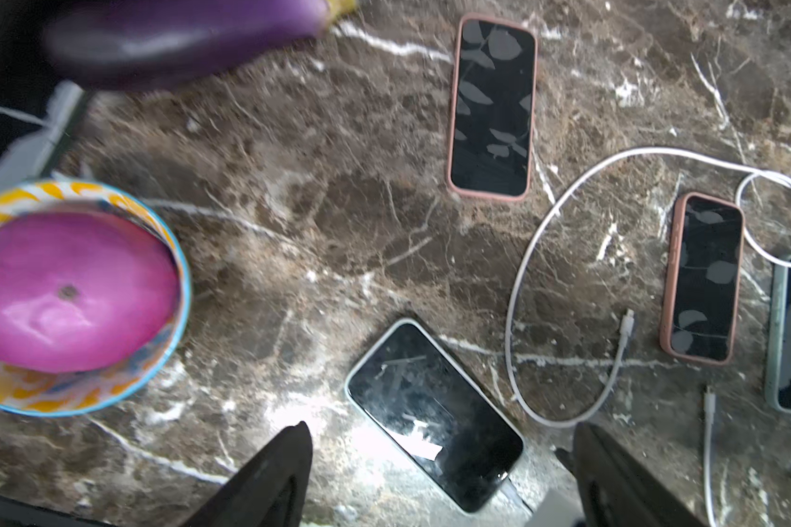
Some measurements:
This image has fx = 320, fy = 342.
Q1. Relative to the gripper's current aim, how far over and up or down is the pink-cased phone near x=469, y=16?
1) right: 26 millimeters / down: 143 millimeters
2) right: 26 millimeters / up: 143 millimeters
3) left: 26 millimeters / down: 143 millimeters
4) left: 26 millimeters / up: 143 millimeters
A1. 2

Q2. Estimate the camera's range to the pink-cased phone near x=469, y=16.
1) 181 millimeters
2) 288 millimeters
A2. 2

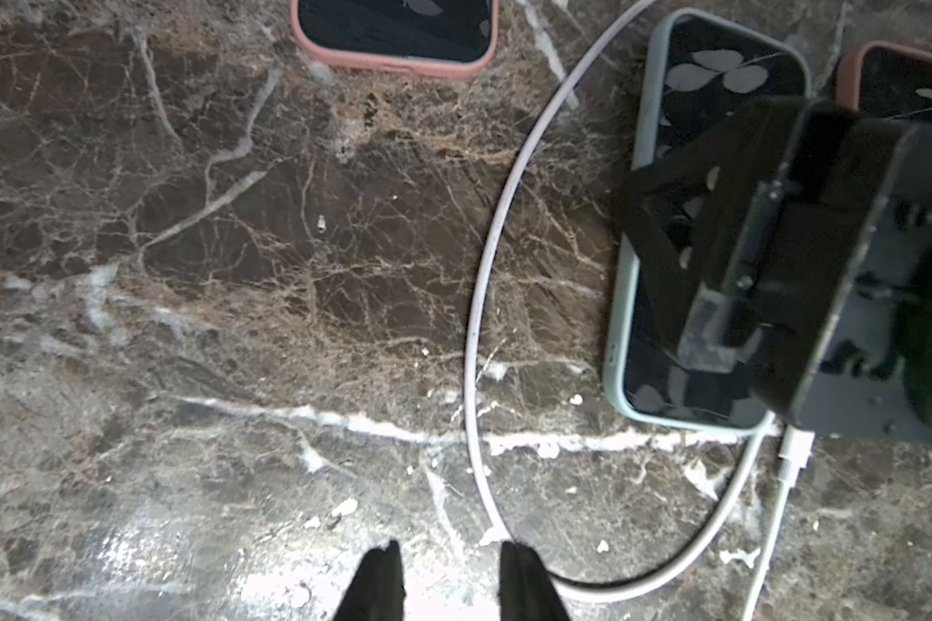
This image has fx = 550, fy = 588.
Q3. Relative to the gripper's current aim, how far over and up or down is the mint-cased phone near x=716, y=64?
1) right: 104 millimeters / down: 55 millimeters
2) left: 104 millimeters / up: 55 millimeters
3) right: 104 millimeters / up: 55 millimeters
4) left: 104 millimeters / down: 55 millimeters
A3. 3

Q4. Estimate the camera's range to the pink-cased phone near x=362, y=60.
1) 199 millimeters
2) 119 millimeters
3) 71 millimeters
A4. 1

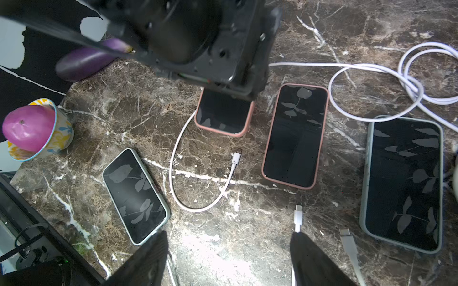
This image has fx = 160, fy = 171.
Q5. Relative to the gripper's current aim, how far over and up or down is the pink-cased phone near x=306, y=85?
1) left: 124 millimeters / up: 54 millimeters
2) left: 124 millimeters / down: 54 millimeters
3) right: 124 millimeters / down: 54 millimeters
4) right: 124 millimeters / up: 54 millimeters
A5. 4

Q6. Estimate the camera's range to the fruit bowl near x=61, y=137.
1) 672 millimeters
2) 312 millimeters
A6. 2

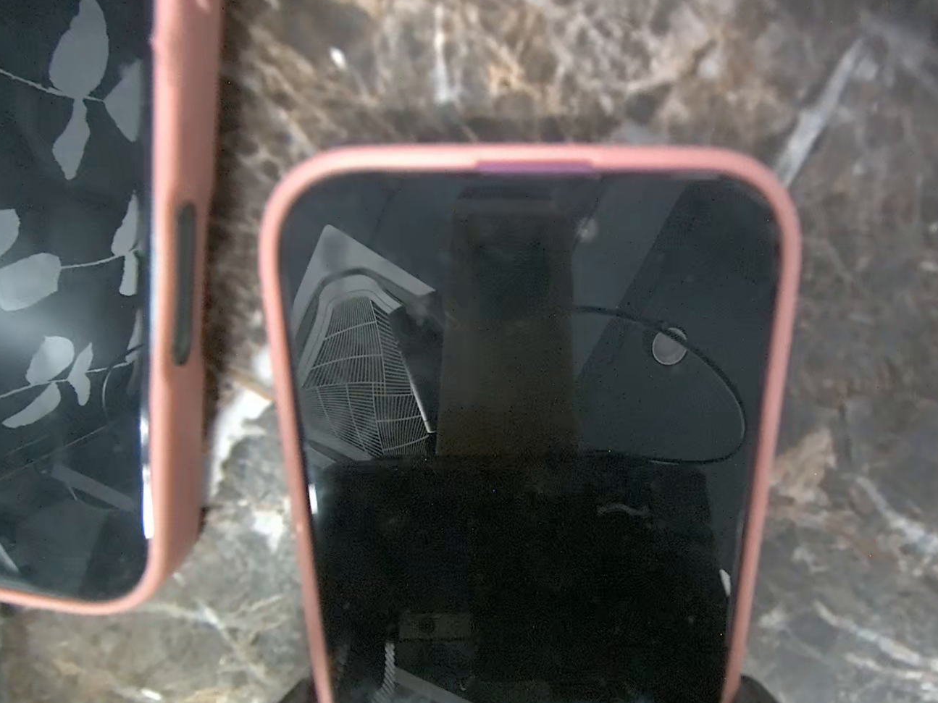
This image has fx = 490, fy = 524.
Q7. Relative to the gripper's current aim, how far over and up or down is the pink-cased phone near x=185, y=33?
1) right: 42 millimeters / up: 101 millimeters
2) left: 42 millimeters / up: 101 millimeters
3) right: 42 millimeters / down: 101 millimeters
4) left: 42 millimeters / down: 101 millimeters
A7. 2

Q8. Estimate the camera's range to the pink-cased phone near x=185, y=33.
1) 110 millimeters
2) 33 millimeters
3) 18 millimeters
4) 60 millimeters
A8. 4

